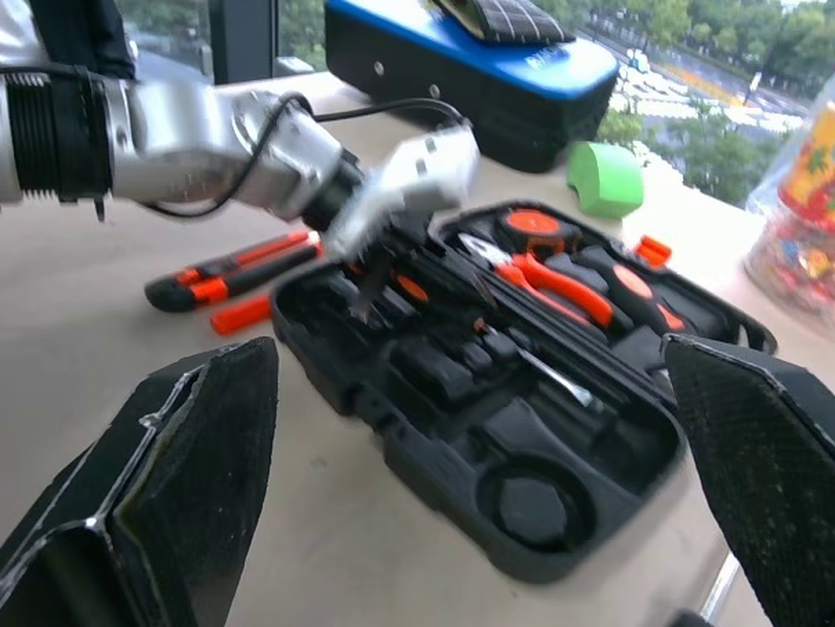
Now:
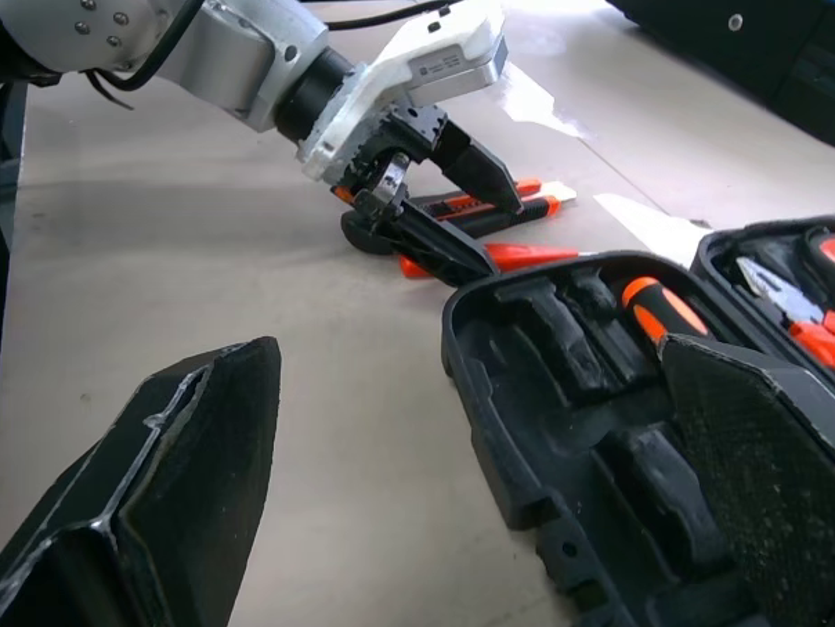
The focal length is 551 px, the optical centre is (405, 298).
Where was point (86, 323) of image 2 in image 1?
out of view
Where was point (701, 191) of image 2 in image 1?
hidden
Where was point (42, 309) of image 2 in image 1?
out of view
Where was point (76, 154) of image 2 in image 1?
out of view
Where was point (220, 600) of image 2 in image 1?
on the gripper
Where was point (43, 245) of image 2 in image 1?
out of view
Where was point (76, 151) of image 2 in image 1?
out of view
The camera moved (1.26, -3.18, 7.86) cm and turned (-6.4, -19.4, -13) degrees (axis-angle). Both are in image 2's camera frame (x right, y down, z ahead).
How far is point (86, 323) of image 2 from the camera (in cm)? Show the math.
Match in image 1: out of view, so can't triangulate
Estimated depth ≈ 25.3 cm
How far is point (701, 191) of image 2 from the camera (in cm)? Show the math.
Match in image 1: hidden, so can't triangulate
Estimated depth ≈ 37.3 cm
